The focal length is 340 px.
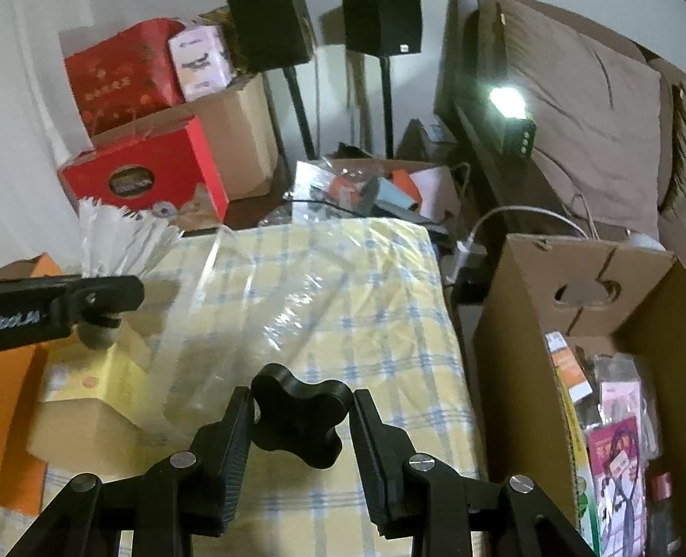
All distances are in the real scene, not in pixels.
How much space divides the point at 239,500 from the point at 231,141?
0.664m

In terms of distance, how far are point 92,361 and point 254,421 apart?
0.171m

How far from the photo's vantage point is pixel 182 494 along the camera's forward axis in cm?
5.8

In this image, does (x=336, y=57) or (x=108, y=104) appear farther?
(x=336, y=57)

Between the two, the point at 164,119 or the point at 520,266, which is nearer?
the point at 520,266

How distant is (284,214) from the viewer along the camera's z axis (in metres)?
0.600

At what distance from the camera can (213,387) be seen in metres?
0.243

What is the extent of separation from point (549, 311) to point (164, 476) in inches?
14.33

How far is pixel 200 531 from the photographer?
0.053 m

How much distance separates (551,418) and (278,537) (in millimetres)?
181

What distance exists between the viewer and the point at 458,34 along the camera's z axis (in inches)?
29.35

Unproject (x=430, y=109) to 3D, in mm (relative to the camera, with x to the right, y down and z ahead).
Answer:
(289, -540, 969)

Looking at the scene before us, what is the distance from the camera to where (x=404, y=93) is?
0.936m

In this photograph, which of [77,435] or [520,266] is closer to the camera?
[77,435]

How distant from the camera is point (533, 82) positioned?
1.955ft

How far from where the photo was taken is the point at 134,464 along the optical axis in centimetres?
19.2

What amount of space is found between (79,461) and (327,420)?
0.184 m

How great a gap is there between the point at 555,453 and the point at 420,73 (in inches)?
40.87

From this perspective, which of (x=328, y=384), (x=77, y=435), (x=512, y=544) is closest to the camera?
(x=512, y=544)

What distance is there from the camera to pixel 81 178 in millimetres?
548

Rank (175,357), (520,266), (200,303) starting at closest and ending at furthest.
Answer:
1. (520,266)
2. (175,357)
3. (200,303)

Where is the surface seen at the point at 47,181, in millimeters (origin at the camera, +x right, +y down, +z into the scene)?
(-533, -200, 435)

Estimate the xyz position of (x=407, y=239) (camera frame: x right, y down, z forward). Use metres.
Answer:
(0.068, -0.042, 0.356)
